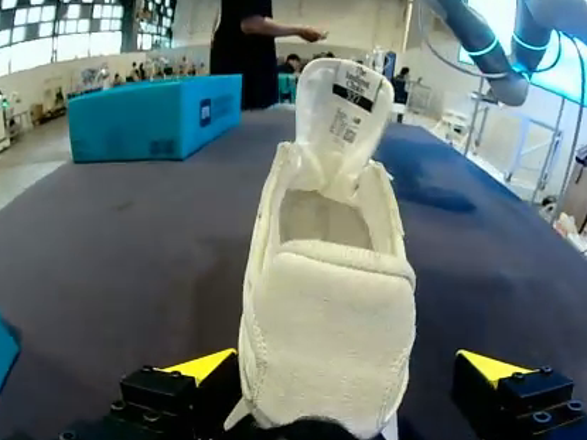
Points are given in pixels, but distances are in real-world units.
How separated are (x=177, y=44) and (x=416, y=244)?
8.11m

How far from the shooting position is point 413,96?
4.63 metres

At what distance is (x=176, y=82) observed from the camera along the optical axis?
43.8 cm

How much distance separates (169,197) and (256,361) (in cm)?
33.8

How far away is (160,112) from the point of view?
18.21 inches

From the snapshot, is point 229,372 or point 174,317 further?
point 174,317

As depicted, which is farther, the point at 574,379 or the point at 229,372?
the point at 574,379

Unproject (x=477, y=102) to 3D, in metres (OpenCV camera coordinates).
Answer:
(2.050, -1.427, 2.802)

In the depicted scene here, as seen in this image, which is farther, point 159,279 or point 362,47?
point 362,47

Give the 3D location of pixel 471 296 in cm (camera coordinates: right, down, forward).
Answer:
(15.7, 6.7, 22.6)

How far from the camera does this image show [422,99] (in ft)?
14.83

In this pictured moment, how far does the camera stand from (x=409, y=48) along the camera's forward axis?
16.814 feet

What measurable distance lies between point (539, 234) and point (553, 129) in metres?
3.18

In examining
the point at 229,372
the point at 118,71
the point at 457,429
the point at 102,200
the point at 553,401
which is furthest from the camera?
the point at 118,71

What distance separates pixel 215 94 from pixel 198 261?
46.5 cm

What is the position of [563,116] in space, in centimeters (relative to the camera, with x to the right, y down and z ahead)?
(290.9, -126.9, 216.8)

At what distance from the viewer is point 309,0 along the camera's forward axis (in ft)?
18.39

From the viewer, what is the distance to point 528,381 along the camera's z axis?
0.05 meters

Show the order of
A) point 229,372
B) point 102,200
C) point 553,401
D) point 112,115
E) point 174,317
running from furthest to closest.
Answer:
point 112,115, point 102,200, point 174,317, point 229,372, point 553,401

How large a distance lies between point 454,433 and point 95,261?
32.5 cm

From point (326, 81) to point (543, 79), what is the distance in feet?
6.89

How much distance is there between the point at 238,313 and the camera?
0.21 metres

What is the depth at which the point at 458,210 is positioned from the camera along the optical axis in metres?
0.39
